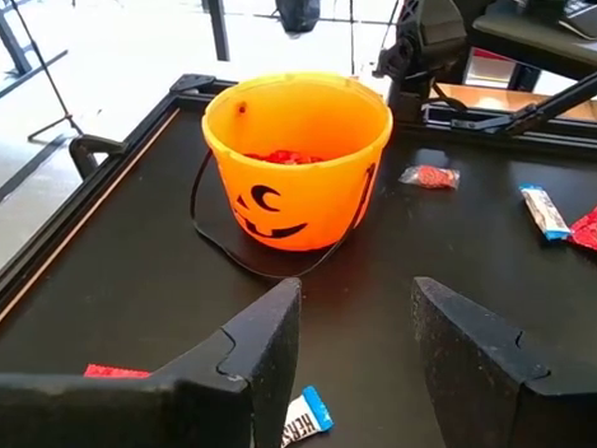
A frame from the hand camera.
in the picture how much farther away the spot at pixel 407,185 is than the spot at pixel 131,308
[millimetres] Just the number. 121
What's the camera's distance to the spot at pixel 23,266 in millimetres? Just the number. 422
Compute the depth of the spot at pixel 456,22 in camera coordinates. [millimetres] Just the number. 504
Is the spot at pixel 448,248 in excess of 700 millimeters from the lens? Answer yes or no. No
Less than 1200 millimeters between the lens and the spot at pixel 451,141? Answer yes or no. Yes
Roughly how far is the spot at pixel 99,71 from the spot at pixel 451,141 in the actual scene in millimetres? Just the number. 2678
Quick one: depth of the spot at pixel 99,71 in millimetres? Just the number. 2644
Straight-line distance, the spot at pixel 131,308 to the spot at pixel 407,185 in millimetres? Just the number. 350
